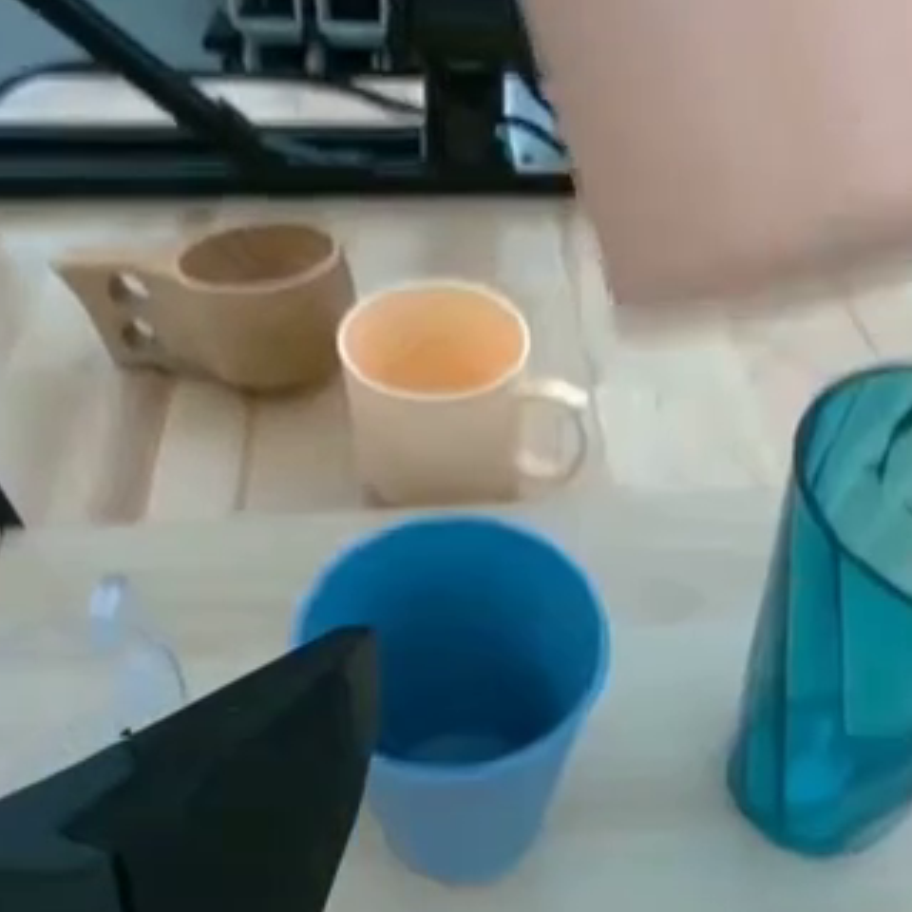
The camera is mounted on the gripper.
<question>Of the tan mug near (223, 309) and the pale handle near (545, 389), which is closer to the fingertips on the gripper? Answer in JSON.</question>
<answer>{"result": "pale handle"}</answer>
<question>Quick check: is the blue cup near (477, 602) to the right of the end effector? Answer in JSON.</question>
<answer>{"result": false}</answer>
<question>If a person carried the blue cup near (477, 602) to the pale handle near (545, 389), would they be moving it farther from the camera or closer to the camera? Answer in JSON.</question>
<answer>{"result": "farther"}</answer>
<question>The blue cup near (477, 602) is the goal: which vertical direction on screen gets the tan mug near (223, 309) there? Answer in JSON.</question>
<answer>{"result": "down"}</answer>
